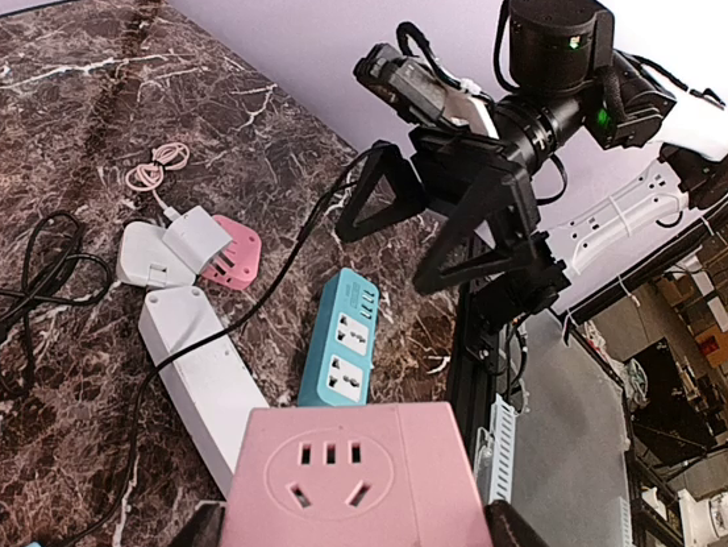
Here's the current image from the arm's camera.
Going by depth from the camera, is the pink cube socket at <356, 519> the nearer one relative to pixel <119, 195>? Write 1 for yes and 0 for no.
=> 1
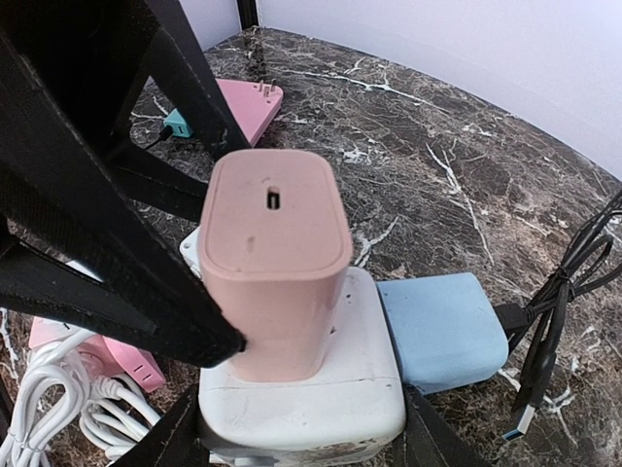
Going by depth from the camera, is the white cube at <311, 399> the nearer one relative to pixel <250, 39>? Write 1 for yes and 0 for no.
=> 1
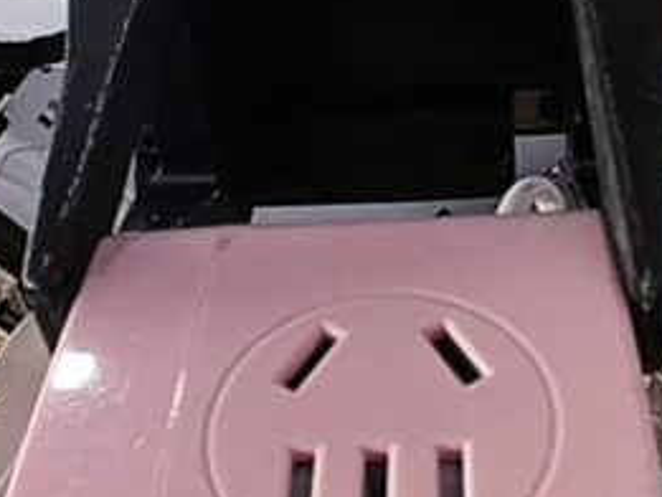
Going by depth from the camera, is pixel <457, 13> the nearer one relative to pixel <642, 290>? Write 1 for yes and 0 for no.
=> 0
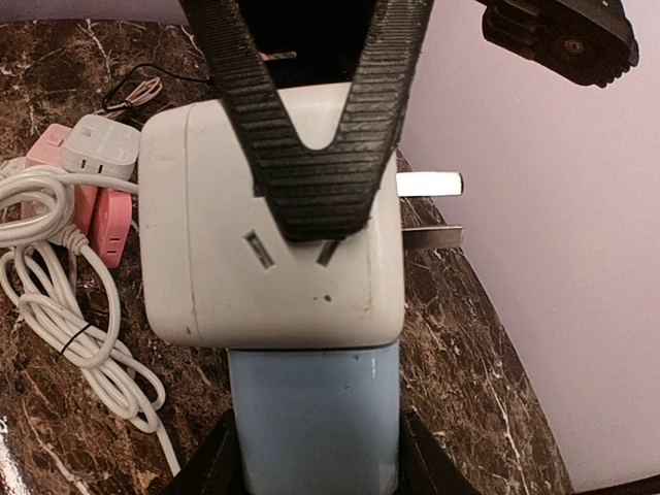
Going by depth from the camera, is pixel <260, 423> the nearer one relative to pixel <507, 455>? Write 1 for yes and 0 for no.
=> 1
